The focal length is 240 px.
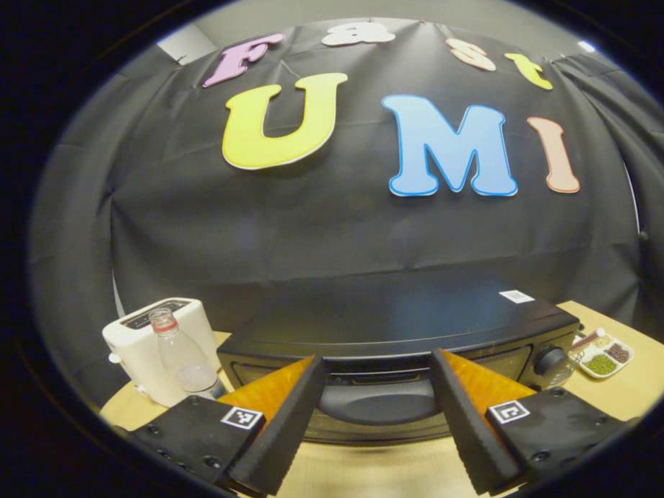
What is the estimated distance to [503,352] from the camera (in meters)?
0.131

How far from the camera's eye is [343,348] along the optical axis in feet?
0.545

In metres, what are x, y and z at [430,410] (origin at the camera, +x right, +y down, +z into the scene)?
(0.057, 0.116, 0.101)

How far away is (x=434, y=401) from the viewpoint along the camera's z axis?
10.4 cm

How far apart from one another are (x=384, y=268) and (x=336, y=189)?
0.231 m

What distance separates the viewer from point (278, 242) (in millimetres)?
534

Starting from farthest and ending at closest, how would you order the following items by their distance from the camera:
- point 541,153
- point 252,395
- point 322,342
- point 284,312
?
point 541,153
point 284,312
point 322,342
point 252,395

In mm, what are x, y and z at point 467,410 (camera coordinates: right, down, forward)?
(52, 76, 60)

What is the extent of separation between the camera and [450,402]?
0.254 feet

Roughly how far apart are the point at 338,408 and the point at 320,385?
0.073 ft

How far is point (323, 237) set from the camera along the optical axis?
52.4cm

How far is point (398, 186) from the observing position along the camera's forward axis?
1.615 feet

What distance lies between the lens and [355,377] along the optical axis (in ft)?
0.498

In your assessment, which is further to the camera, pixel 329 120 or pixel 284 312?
pixel 329 120

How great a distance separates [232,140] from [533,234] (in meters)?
0.863

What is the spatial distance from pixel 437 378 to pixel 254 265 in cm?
50.5

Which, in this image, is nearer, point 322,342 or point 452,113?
point 322,342

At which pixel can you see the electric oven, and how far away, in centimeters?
[404,338], 17.0 centimeters
